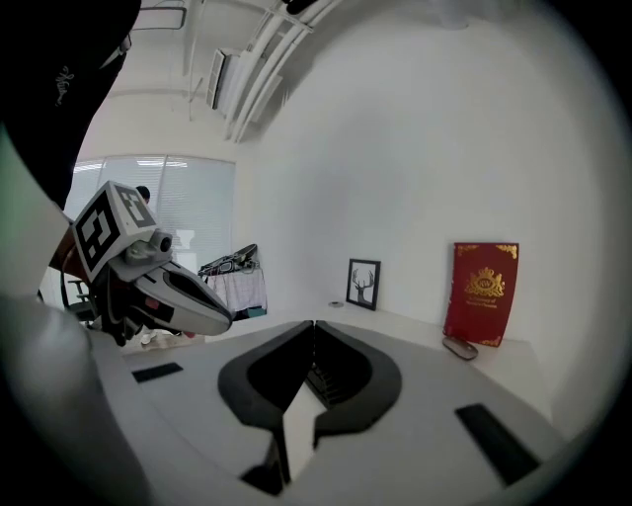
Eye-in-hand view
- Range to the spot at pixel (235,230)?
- 2.160 m
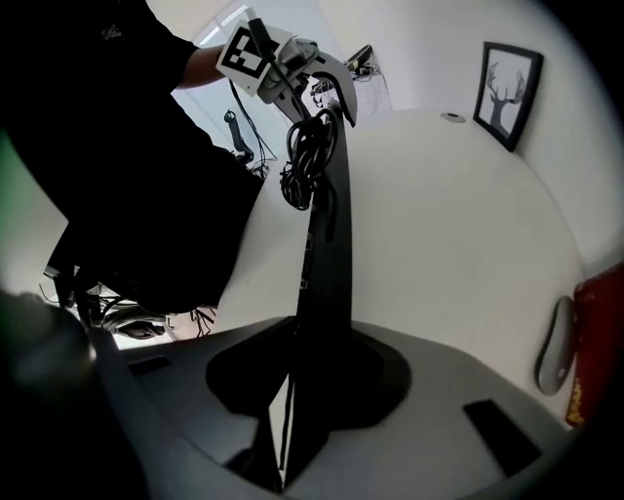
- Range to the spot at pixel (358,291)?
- 0.152 m
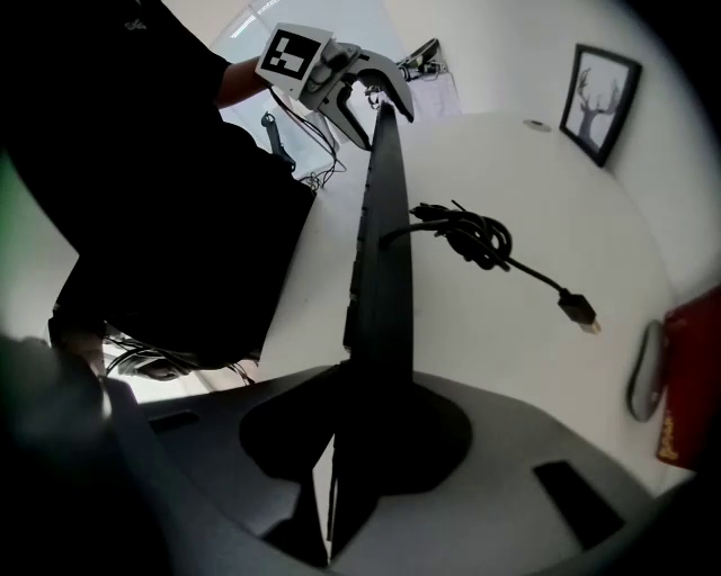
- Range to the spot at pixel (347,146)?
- 0.413 m
